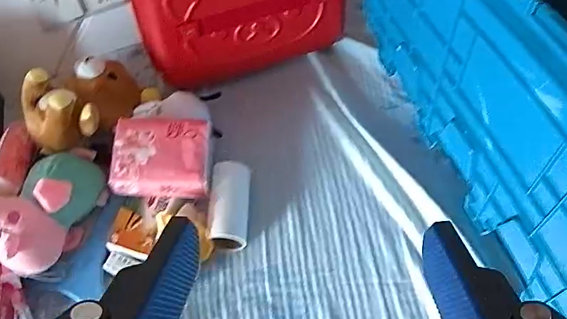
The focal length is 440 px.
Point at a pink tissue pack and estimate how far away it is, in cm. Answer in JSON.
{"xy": [163, 157], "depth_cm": 47.2}
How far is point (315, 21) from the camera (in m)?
0.589
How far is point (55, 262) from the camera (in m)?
0.425
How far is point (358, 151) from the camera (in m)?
0.563
